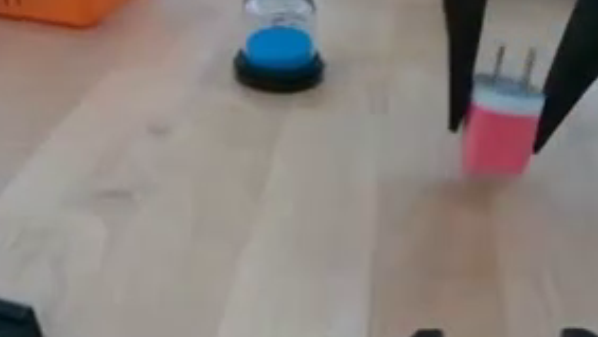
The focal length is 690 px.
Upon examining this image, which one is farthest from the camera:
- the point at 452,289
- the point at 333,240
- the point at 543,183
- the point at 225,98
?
the point at 225,98

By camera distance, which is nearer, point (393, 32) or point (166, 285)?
point (166, 285)

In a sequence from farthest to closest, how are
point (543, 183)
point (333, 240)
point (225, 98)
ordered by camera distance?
point (225, 98) → point (543, 183) → point (333, 240)

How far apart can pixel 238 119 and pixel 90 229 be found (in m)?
0.094

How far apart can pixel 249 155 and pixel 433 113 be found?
9.7 cm

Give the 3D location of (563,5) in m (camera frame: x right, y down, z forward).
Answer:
(0.189, -0.118, 0.478)

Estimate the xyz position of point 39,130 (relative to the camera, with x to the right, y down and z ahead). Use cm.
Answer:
(-10.8, -1.5, 32.0)

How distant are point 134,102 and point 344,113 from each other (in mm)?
97

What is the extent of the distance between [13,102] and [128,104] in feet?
0.158

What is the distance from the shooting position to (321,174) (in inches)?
11.58

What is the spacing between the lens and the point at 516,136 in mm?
268

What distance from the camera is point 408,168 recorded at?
0.300 metres

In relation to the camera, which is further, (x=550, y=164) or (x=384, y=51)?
(x=384, y=51)

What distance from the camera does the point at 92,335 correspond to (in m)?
0.220

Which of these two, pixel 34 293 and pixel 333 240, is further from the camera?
pixel 333 240

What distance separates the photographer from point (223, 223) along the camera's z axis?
267mm

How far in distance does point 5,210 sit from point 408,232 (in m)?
0.147

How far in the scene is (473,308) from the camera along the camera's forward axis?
0.227 meters

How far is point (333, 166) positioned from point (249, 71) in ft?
0.273

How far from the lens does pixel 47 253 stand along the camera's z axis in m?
0.252

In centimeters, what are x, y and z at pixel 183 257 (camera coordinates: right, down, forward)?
(-3.9, 3.2, 25.0)

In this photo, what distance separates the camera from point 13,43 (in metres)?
0.389

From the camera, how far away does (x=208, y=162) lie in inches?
11.89
